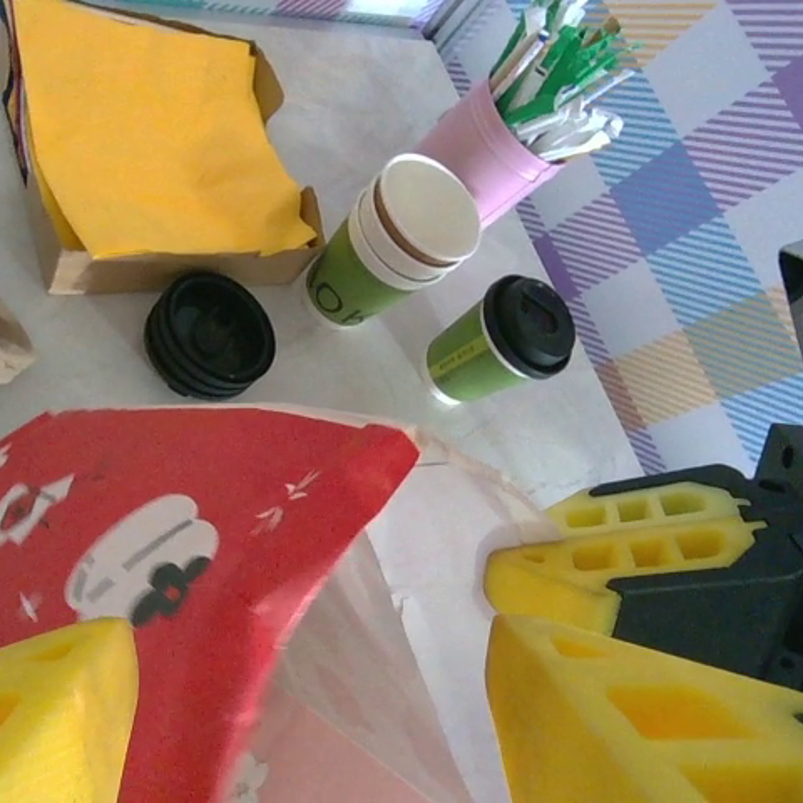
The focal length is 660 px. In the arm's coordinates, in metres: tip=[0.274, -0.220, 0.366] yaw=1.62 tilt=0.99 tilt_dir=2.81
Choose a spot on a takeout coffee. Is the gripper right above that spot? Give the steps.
Takeout coffee: pixel (502, 340)
Where the gripper would land: (5, 694)
Gap right in the picture ≈ 0.301 m
Gap up in the picture ≈ 0.249 m
Picture right, in the arm's axes = (cos(yaw), sin(yaw)) = (cos(1.62), sin(1.62)) = (-0.049, 0.999)
Picture up, in the arm's axes = (-sin(yaw), cos(yaw)) = (-0.999, -0.049)
Move = gap right × picture right + gap up × picture up = 0.301 × (-0.049, 0.999) + 0.249 × (-0.999, -0.049) = (-0.264, 0.288) m
New position = tip + move = (0.274, -0.220) + (-0.264, 0.288) = (0.010, 0.068) m
Length of the move = √((-0.264)² + 0.288²) = 0.391 m
Lined up (within 0.02 m)? 0.391 ≥ 0.02, so no
